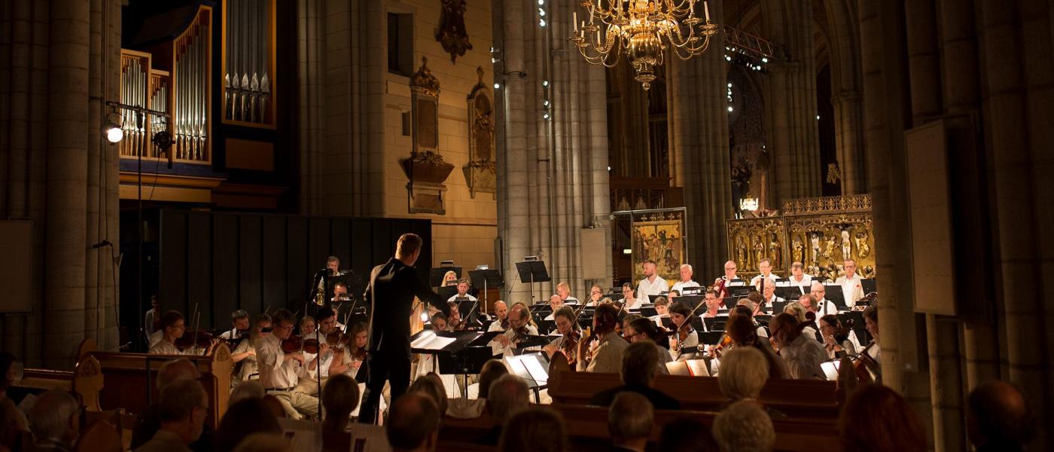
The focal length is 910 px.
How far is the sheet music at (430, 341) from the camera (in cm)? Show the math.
Edges: (412, 341), (453, 342)
True span ≈ 30.4 cm
Span in the image = √((453 − 412)² + (342 − 341)²) = 41 px
Distance = focal length × true span / span in the image = 910 × 30.4 / 41 = 674.7 cm
